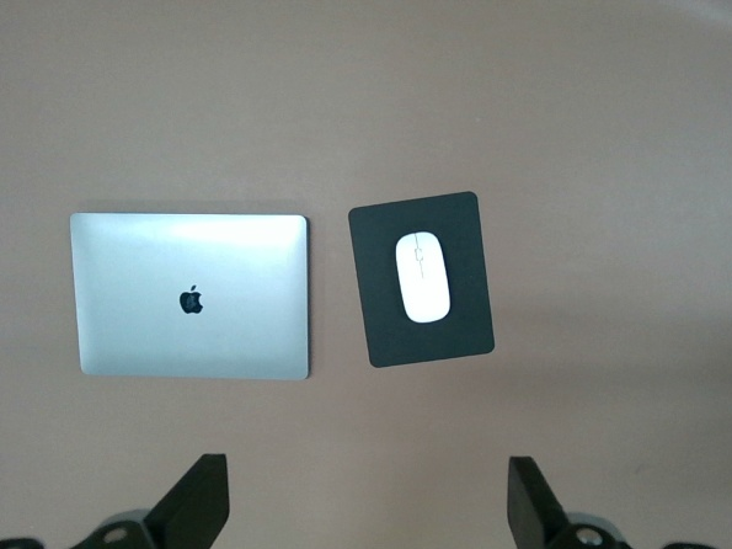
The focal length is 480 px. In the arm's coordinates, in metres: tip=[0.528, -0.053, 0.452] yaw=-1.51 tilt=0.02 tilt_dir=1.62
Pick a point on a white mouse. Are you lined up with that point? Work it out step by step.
White mouse: at (420, 252)
Going straight down, the gripper lands at: (395, 317)
Gap right in the image: about 0.033 m
Gap up in the image: about 0.082 m
Image right, in the arm's axes = (cos(yaw), sin(yaw)) = (cos(-1.51), sin(-1.51)) = (0.061, -0.998)
Image up, in the arm's axes = (-sin(yaw), cos(yaw)) = (0.998, 0.061)
Move = gap right * image right + gap up * image up = 0.033 * (0.061, -0.998) + 0.082 * (0.998, 0.061) = (0.084, -0.028) m
New position = tip + move = (0.528, -0.053) + (0.084, -0.028) = (0.612, -0.081) m
Length of the move = sqrt(0.084^2 + (-0.028)^2) = 0.089 m
Lined up (within 0.02 m)? 0.089 >= 0.02, so no
